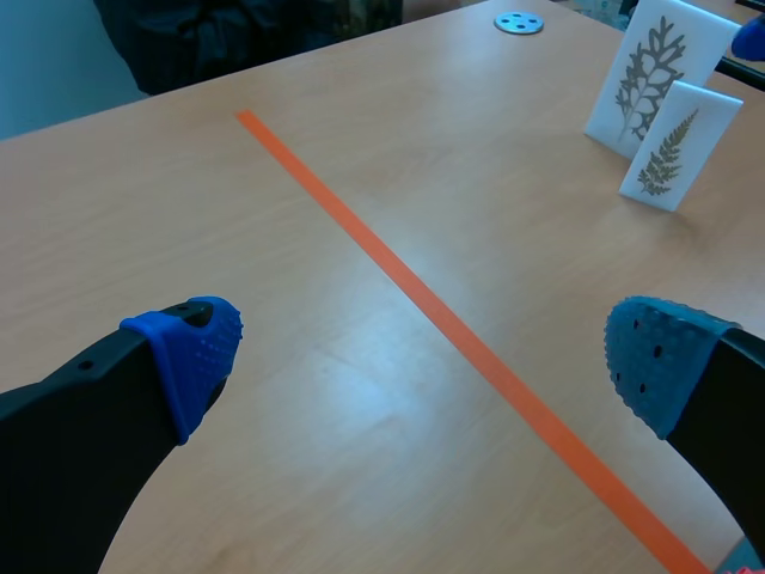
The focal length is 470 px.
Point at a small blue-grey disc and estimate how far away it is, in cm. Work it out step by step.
Pixel: (516, 22)
Endpoints: (494, 23), (543, 23)
Apparent span = 543 − 494 = 49 px
True span ≈ 7.9 cm
Depth = focal length × true span ÷ apparent span = 470 × 7.9 ÷ 49 = 75.8 cm
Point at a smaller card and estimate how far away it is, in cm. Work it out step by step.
Pixel: (681, 144)
Endpoints: (649, 205), (709, 90)
Apparent span = √((709 − 649)² + (205 − 90)²) = 130 px
True span ≈ 11.3 cm
Depth = focal length × true span ÷ apparent span = 470 × 11.3 ÷ 130 = 40.9 cm
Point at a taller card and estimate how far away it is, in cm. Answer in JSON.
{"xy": [652, 72], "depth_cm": 44.9}
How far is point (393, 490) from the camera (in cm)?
28.6
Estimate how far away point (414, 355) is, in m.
0.34
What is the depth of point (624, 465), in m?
0.30
